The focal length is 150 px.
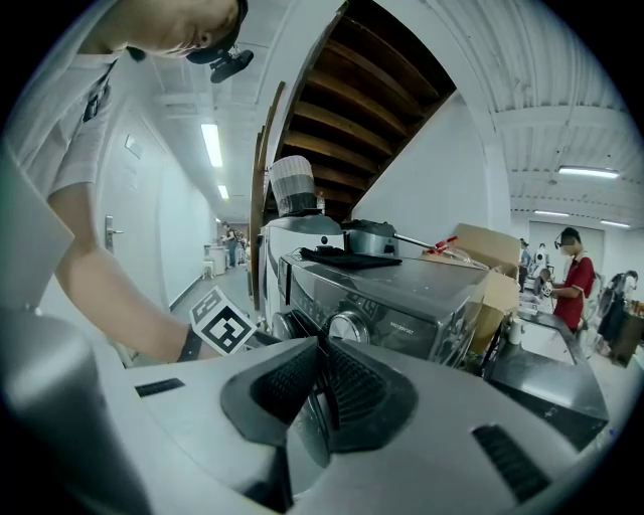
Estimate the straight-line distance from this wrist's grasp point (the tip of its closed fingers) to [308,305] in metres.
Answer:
0.228

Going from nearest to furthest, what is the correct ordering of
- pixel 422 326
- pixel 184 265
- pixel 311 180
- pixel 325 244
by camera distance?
pixel 422 326 < pixel 325 244 < pixel 311 180 < pixel 184 265

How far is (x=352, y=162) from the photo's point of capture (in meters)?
1.463

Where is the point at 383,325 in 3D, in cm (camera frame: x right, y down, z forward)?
(7.0, 7.2, 15.9)

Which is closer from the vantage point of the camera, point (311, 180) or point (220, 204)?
point (311, 180)

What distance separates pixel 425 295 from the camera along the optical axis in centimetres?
17.8

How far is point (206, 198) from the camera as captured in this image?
123.56 inches

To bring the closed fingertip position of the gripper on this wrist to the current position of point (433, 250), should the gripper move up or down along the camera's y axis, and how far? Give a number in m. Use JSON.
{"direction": "up", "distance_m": 0.115}

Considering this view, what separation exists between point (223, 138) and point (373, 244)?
105.13 inches

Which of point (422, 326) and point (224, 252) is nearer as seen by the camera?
point (422, 326)

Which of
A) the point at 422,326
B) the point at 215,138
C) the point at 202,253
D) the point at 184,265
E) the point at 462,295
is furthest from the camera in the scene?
the point at 202,253

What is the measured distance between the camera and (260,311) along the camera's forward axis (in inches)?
74.21

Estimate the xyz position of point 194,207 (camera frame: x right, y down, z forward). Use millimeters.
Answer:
(-2640, -1116, 2499)

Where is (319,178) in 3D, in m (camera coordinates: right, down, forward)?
(-0.034, -0.921, 1.559)

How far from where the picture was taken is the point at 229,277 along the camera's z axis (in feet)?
11.052

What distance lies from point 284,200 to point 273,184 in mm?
184

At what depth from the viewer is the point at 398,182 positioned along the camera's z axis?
4.975ft

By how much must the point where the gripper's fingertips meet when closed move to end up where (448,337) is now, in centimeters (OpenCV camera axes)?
(14.0, 2.8, 1.8)

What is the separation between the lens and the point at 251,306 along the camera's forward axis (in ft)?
6.595

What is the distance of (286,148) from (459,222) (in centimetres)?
173.1

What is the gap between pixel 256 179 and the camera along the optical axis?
65.21 inches

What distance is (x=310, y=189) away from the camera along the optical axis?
1.091 m

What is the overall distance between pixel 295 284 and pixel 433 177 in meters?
1.696

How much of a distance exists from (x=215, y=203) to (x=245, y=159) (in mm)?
1483

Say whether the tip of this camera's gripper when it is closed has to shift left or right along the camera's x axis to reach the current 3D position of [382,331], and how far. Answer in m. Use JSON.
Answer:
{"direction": "right", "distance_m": 0.076}

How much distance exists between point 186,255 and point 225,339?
10.103 ft

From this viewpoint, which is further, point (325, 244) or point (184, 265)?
point (184, 265)
